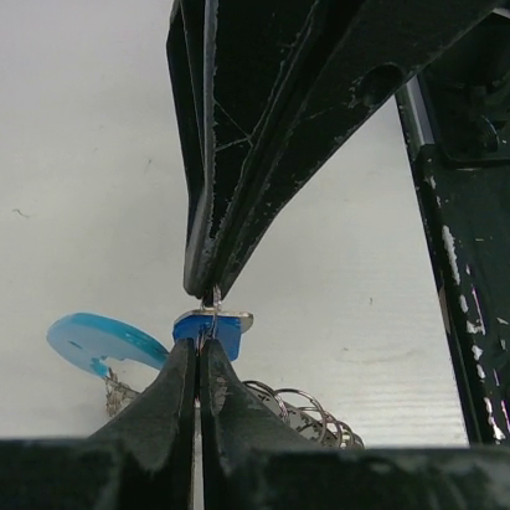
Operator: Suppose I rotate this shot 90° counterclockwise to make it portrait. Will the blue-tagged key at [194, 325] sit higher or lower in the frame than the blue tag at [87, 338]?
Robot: higher
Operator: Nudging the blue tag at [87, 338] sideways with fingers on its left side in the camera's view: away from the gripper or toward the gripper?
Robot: toward the gripper
